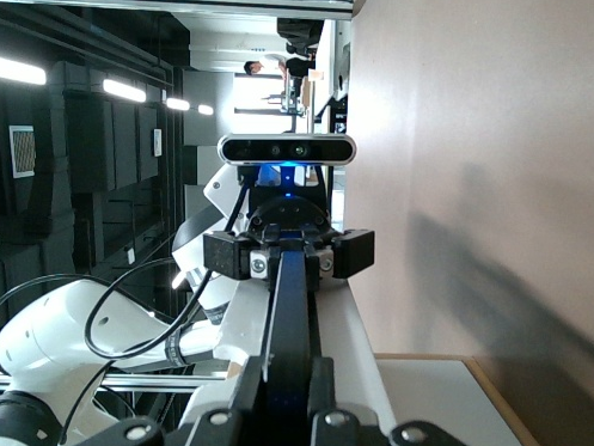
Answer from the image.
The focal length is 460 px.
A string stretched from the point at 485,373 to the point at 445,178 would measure 20.6 centimeters.
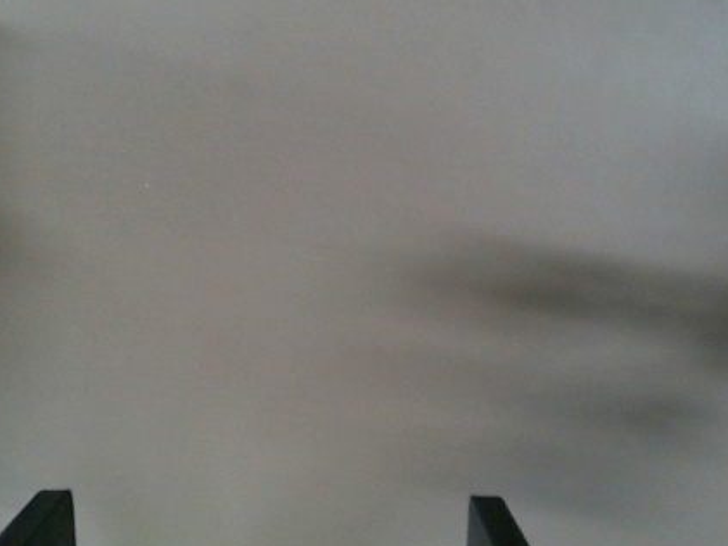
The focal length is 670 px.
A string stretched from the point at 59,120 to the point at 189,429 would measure 27.9 centimeters.
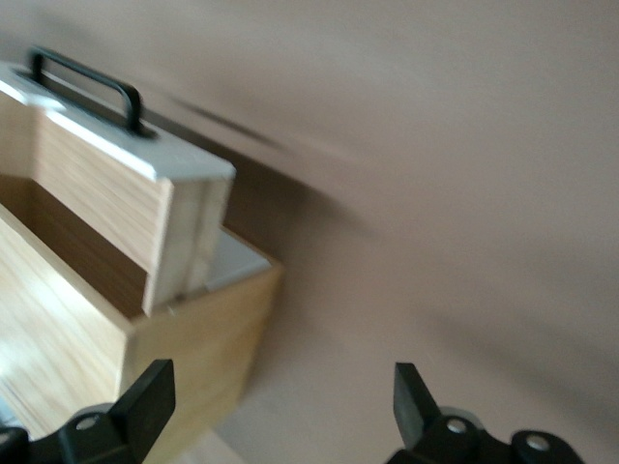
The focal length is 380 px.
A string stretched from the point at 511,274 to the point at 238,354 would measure 30.7 centimeters.
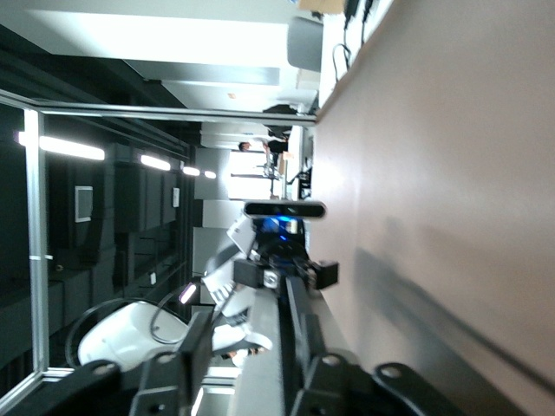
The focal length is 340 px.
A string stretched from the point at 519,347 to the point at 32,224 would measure 168.2 centimeters.
